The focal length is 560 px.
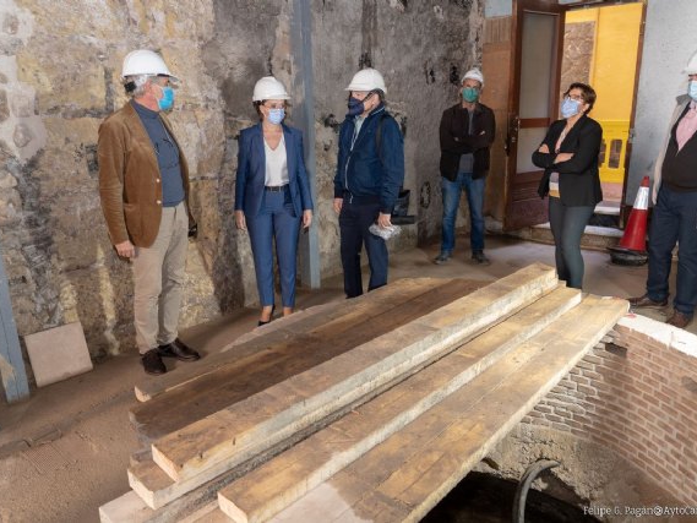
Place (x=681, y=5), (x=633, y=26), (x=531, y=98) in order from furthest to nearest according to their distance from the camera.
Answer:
(x=633, y=26), (x=531, y=98), (x=681, y=5)

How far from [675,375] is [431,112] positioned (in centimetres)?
413

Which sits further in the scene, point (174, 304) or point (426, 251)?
point (426, 251)

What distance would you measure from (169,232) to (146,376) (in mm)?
901

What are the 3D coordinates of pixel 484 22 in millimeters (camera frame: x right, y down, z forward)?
(1590, -2795, 6532)

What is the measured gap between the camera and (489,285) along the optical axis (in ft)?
10.4

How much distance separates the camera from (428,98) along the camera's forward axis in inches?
243

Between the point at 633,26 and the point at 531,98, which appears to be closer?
the point at 531,98

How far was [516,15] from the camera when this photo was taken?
598 centimetres

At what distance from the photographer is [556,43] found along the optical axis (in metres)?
6.54

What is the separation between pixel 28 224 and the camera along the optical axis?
3.16 meters

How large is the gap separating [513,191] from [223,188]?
3.71 meters

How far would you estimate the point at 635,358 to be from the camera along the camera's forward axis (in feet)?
10.2

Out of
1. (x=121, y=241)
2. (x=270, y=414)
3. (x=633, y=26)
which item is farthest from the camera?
(x=633, y=26)

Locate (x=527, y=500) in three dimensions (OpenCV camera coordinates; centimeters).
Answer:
(109, 145, 340)

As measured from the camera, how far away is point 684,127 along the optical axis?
12.5 feet

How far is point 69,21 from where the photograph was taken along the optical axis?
317 centimetres

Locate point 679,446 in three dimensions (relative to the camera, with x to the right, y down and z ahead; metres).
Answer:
(1.72, 0.96, 2.91)

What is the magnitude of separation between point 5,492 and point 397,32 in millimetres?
4989

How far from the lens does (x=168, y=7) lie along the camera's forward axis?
143 inches

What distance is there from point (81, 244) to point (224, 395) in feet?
6.21

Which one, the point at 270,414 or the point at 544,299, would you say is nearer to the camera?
the point at 270,414

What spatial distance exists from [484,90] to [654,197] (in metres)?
3.05
